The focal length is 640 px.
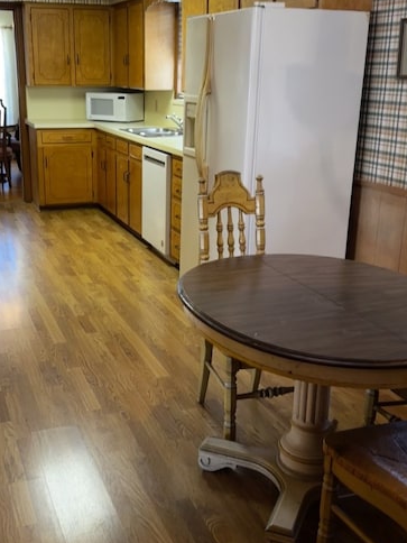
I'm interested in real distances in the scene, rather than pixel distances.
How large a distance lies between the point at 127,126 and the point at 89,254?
1972mm

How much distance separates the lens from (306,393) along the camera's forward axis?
229 cm

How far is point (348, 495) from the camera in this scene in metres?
2.21

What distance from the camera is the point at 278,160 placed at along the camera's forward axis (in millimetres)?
3552

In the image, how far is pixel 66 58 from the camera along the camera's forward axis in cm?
686

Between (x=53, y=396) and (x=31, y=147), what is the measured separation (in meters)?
4.57

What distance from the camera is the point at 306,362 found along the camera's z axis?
172 centimetres

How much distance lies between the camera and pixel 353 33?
3.49 metres

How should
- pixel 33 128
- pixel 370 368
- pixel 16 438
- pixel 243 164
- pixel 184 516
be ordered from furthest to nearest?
pixel 33 128 > pixel 243 164 > pixel 16 438 > pixel 184 516 > pixel 370 368

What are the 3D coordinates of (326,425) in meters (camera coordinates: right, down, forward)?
(0.44, 0.55, 2.32)

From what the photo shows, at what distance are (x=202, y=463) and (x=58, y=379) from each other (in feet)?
3.34

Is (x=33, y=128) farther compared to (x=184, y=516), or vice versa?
(x=33, y=128)

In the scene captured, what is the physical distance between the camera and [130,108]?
6876 millimetres

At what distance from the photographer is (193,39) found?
3.92 m

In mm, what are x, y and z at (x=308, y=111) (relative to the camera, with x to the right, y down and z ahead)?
(574, -877, 3534)

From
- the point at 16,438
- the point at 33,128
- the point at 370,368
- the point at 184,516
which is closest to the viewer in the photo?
the point at 370,368

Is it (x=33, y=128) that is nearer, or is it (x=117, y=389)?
(x=117, y=389)

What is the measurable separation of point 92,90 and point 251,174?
4474mm

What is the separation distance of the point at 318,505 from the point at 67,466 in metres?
0.95

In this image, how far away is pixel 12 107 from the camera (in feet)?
34.4

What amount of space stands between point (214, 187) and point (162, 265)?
7.63 feet

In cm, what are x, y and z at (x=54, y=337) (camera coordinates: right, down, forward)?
(-86, 38, 364)

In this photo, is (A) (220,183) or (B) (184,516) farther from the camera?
(A) (220,183)
